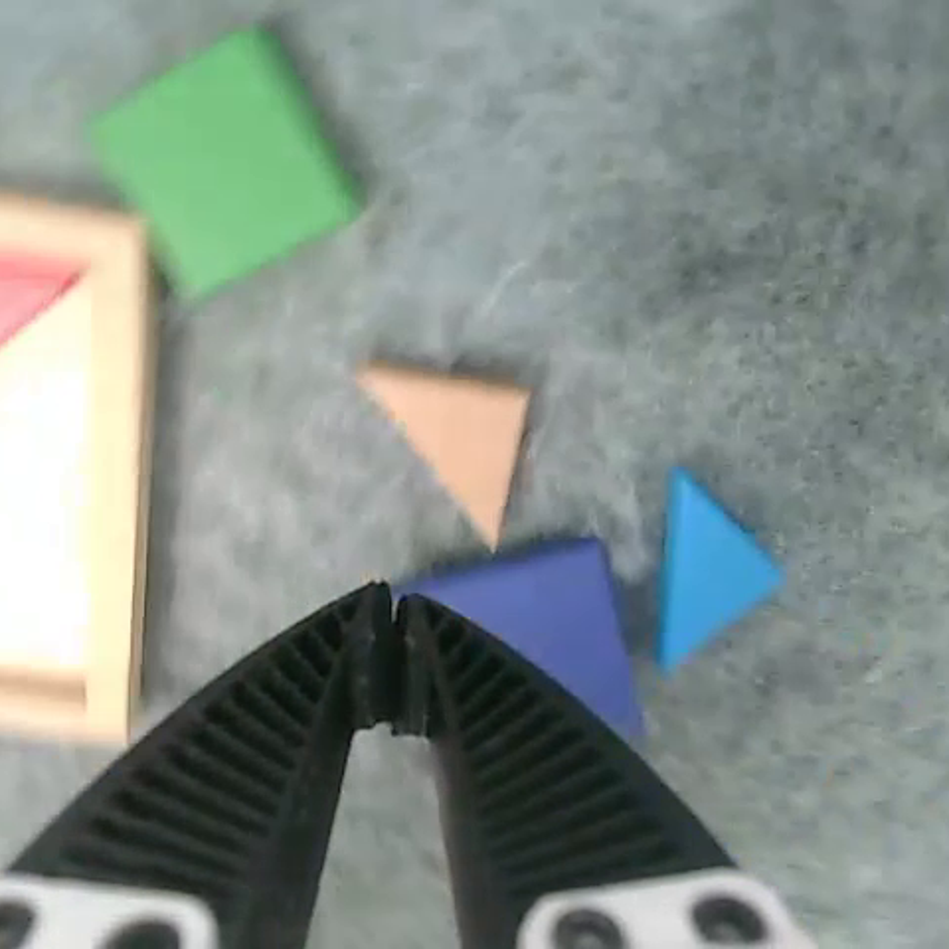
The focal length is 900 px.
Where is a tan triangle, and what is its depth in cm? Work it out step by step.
Location: (455, 431)
Edges: (426, 460), (515, 388)
Size in pixels = √((515 − 426)² + (460 − 388)²) = 114 px
Actual size ≈ 2.4 cm
Depth = focal length × actual size / size in pixels = 900 × 2.4 / 114 = 18.9 cm
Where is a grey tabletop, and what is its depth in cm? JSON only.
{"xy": [835, 238], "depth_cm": 17.0}
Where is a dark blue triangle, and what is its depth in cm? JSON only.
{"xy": [546, 613], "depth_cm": 19.5}
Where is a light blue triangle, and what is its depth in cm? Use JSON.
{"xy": [706, 564], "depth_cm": 18.8}
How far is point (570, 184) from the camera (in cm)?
16.6
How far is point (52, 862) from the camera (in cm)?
8.0
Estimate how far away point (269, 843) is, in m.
0.084
